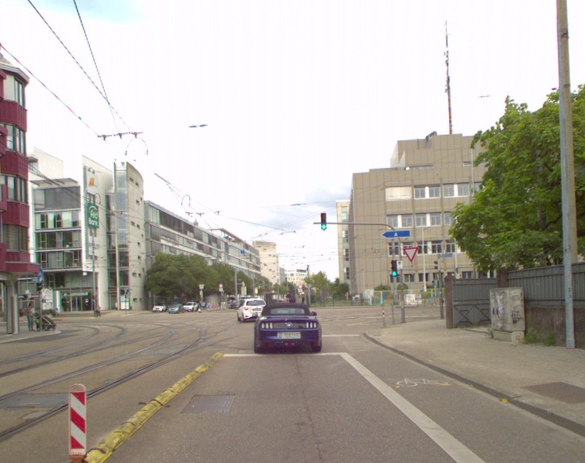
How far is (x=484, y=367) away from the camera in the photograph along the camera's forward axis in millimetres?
8901

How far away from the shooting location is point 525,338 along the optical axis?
11.7m

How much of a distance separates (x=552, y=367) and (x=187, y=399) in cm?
627

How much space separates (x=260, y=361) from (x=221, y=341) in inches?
236

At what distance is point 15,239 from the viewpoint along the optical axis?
26864mm

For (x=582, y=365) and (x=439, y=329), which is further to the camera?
(x=439, y=329)

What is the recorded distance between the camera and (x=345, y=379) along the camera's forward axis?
8764 mm

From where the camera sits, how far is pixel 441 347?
12339 millimetres

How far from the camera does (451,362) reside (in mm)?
9990

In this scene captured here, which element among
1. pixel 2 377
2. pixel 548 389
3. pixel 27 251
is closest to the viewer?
pixel 548 389

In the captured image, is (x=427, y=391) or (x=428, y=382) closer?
(x=427, y=391)

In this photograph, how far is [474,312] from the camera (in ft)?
58.1

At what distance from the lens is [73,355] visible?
46.4ft

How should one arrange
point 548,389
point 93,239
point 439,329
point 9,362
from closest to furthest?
point 548,389, point 9,362, point 439,329, point 93,239

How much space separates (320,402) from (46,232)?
8206 centimetres

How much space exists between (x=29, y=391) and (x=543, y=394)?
8.33 m

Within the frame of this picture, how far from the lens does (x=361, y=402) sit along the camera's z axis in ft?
21.8

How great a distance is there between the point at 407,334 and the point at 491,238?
21.1 ft

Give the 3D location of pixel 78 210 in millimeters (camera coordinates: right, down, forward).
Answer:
(-33954, -2915, 77887)

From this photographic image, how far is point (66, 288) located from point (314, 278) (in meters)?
41.2

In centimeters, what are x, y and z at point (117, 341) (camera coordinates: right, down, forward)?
(-711, 445, 1925)

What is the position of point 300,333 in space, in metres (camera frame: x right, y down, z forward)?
(0.21, 2.63, 12.26)

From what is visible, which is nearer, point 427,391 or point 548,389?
point 548,389
